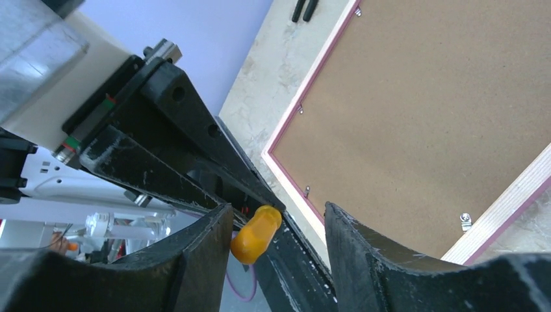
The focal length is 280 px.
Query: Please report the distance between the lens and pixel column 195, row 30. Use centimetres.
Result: 63.1 cm.
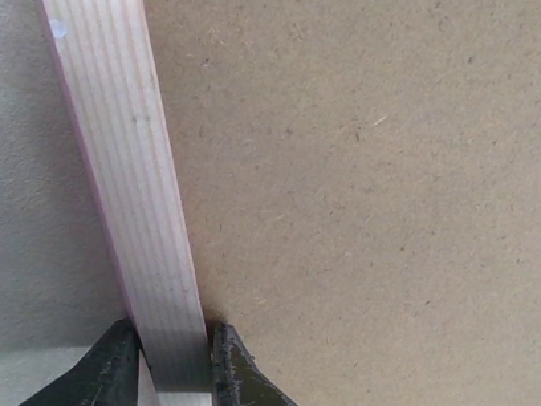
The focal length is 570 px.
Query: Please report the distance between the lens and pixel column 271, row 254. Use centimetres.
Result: 14.0 cm.
